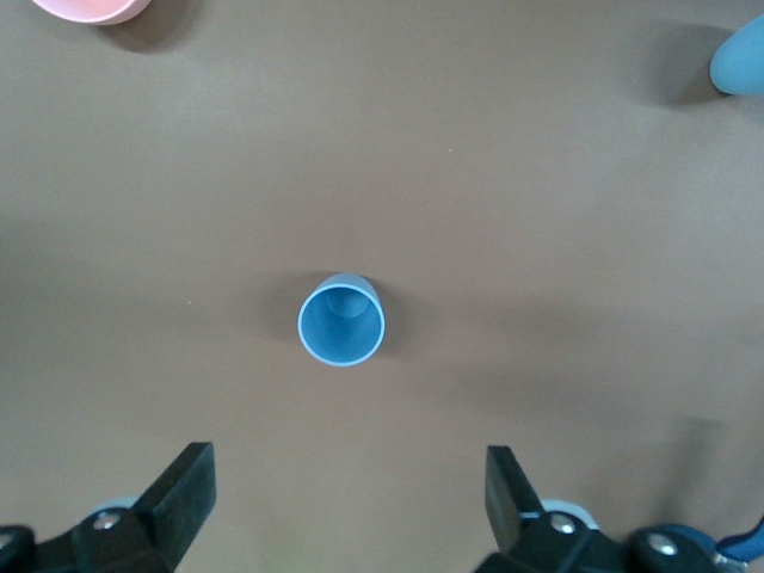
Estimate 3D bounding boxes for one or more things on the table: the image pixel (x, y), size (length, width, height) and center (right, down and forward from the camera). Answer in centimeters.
1. blue plastic cup: [343, 322]; [8.4, 7.7, 10.0]; [-3.9, 2.2, 47.5] cm

